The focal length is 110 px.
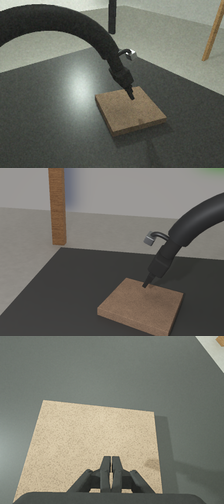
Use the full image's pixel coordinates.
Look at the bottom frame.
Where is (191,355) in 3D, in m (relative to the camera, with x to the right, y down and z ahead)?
(0.270, -0.219, 0.385)

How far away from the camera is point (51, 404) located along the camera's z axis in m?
0.215

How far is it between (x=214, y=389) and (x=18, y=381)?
20.70 inches

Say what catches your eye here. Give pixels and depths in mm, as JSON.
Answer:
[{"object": "box", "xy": [85, 445], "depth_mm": 199}]

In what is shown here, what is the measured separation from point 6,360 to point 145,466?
15.12 inches

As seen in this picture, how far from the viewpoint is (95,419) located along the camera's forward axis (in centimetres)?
21.8

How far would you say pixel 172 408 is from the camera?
292 mm

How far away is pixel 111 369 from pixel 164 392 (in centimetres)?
15.4

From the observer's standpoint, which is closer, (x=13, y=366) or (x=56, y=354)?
(x=13, y=366)

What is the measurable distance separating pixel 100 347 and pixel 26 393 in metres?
0.229

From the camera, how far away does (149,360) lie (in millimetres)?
342

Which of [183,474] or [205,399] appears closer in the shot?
[183,474]

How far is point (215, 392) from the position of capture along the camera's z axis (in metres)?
0.339

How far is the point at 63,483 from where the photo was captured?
0.569 feet

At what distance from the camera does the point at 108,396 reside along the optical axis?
0.273 m

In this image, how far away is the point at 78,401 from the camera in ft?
0.838

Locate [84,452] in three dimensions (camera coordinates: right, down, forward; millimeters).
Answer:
(-47, 55, 194)
